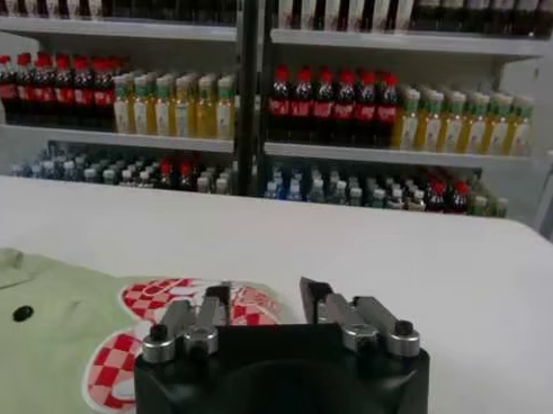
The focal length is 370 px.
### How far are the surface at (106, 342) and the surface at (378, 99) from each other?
1.2 metres

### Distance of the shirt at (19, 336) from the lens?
0.3 metres

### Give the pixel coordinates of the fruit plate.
I'd need a view that shows the fruit plate, and this one doesn't.

